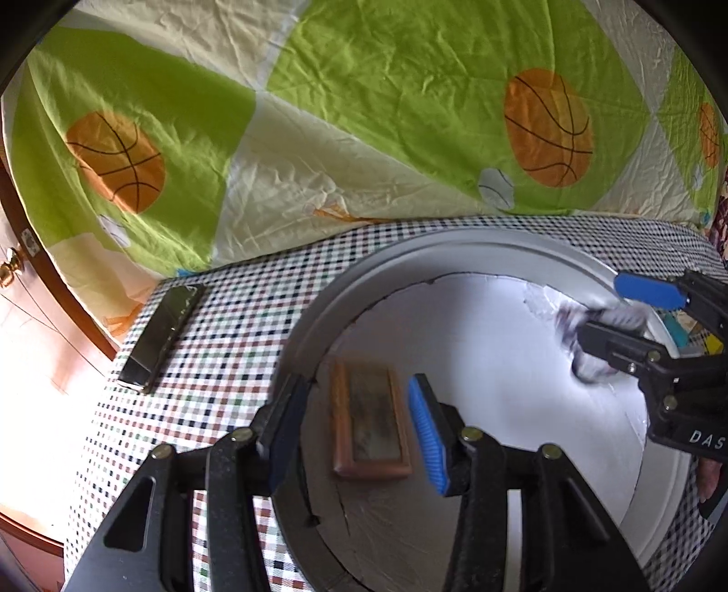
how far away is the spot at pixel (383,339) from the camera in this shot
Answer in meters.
0.21
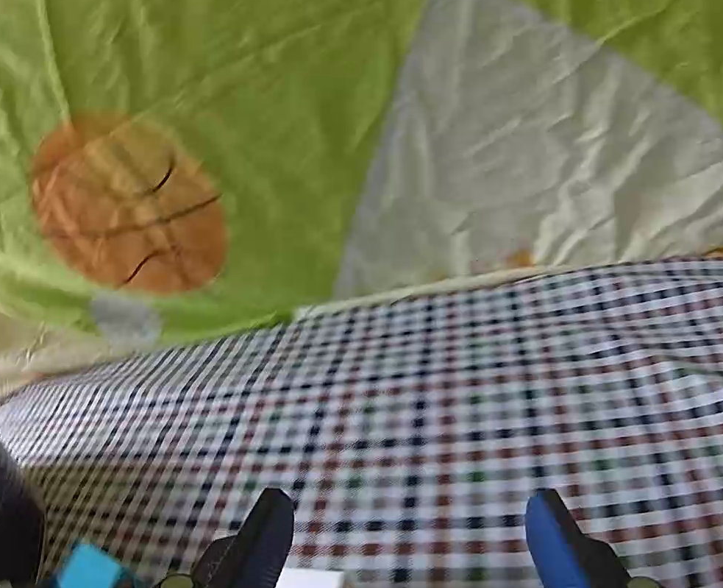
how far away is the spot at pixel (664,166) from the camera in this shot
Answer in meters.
0.24
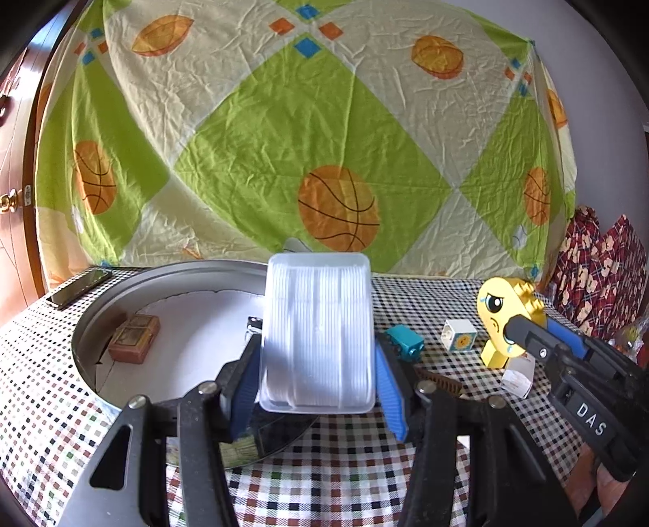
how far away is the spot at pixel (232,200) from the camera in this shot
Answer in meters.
0.41
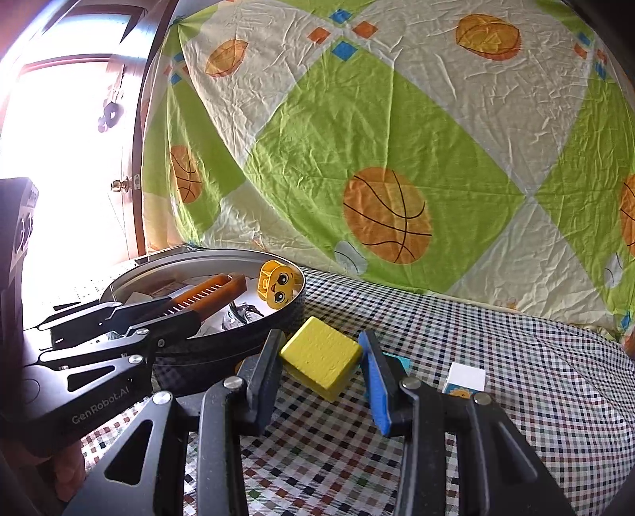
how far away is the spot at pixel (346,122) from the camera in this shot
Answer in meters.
0.35
